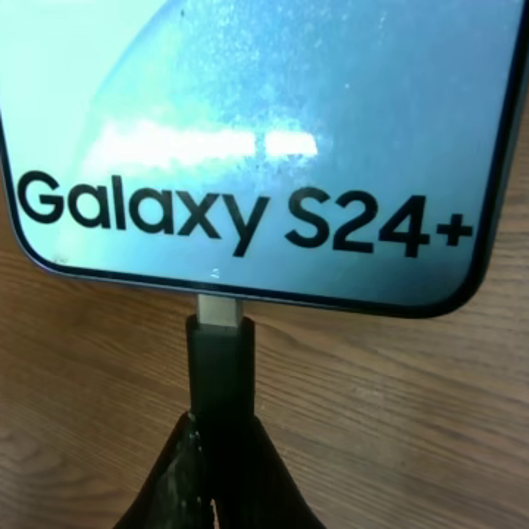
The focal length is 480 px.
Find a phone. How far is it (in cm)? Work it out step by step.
Location: (257, 144)
Edge pixels: (0, 158), (510, 158)
Apparent size = 510 - 0 = 510 px
Actual size ~ 6.8 cm
Depth = focal length * actual size / apparent size = 480 * 6.8 / 510 = 6.4 cm
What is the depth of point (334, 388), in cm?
33.2
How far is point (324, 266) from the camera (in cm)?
6.4
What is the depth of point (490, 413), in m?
0.289
